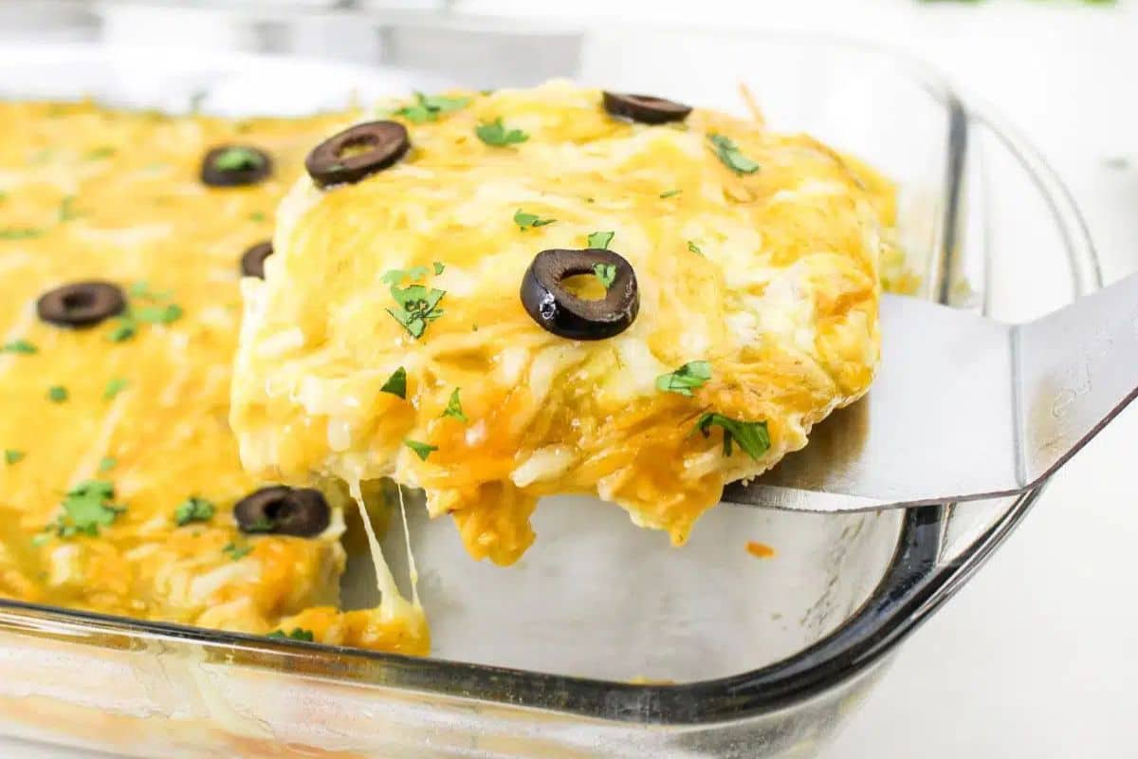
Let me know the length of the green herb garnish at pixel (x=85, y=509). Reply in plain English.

The longest measurement of the green herb garnish at pixel (x=85, y=509) is around 12 millimetres.

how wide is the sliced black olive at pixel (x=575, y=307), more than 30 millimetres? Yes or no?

No.

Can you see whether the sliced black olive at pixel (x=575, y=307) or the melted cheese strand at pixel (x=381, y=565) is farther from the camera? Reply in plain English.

Depth comparison of the sliced black olive at pixel (x=575, y=307) and the melted cheese strand at pixel (x=381, y=565): the farther is the melted cheese strand.

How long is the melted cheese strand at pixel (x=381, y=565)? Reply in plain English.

The longest visible dimension of the melted cheese strand at pixel (x=381, y=565) is 22 millimetres.

